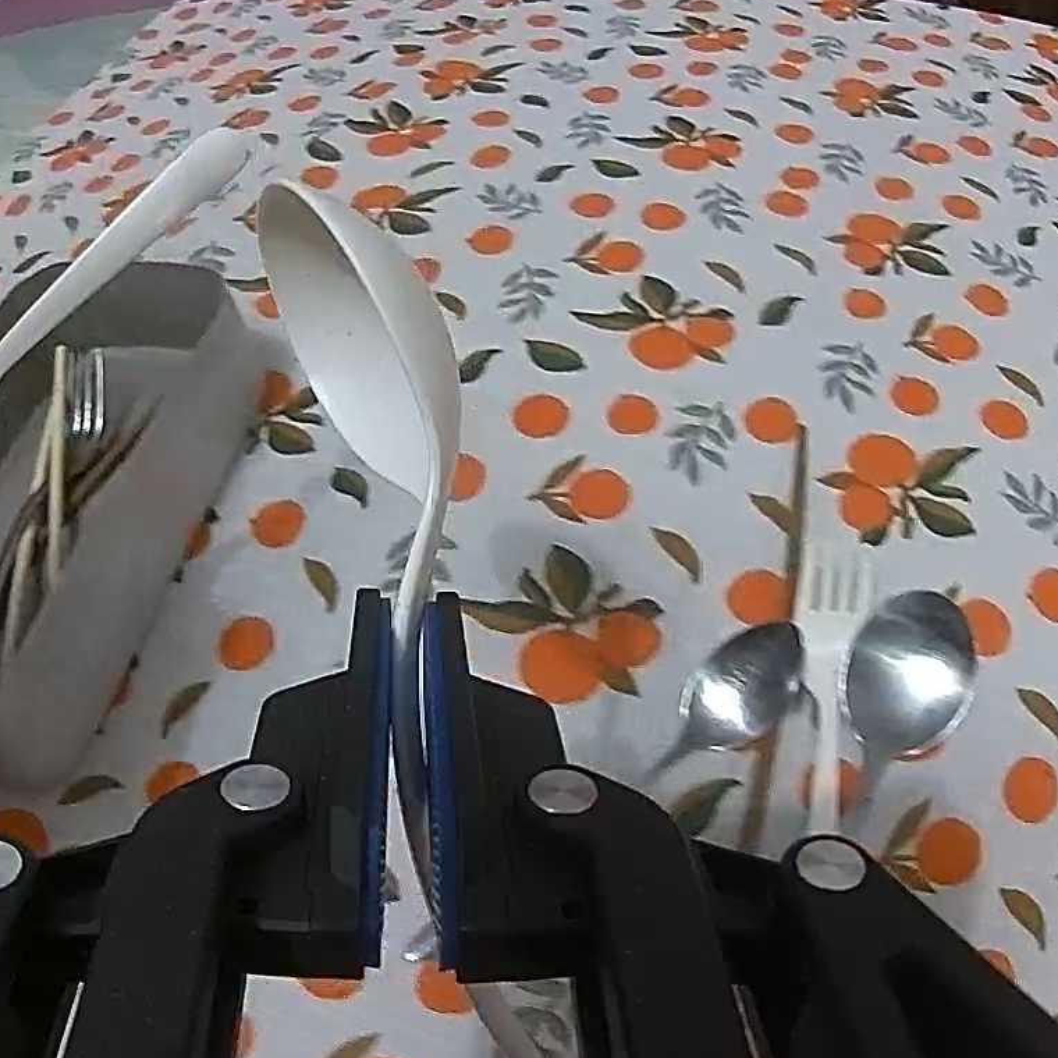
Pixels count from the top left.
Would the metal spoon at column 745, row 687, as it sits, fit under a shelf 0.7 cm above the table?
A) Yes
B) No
B
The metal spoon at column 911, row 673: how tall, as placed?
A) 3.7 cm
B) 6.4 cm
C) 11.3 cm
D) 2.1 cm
D
